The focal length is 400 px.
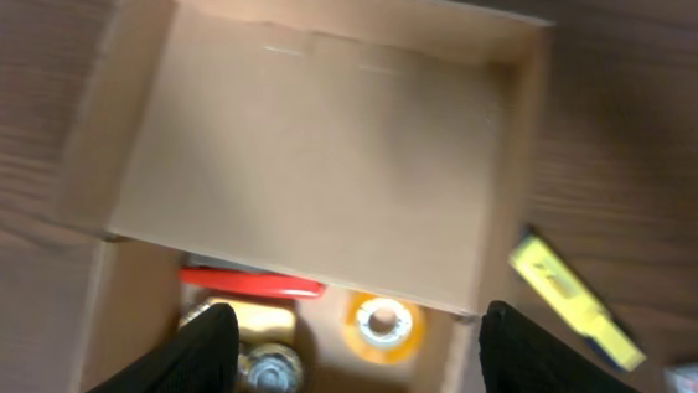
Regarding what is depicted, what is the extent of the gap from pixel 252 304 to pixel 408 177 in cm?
16.0

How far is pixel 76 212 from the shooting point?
0.634 ft

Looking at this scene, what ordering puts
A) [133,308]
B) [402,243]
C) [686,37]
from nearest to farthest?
1. [402,243]
2. [133,308]
3. [686,37]

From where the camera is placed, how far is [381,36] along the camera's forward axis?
208mm

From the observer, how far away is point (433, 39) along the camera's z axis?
0.662 ft

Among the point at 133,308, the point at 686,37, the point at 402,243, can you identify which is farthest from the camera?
the point at 686,37

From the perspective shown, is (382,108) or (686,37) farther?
(686,37)

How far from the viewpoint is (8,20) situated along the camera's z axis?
31.8 centimetres

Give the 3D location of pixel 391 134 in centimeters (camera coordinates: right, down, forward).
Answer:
(2.2, -3.2, 20.5)

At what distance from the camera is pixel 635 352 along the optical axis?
0.270 meters

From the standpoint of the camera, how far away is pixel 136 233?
20.7cm

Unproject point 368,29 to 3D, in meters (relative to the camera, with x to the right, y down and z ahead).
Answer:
(0.010, -0.087, 0.206)

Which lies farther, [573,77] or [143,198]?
[573,77]

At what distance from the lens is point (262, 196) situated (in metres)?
0.206

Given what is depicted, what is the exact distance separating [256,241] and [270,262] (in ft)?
0.043

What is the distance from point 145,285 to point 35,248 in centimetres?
14.1

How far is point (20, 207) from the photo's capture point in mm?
319

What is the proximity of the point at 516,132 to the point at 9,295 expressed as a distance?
387mm

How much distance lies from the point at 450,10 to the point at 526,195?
0.521 feet

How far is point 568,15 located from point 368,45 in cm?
17.4

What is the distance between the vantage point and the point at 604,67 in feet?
0.933

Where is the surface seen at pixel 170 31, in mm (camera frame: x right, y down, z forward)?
(-98, -91, 219)

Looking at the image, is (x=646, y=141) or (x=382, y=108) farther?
(x=646, y=141)
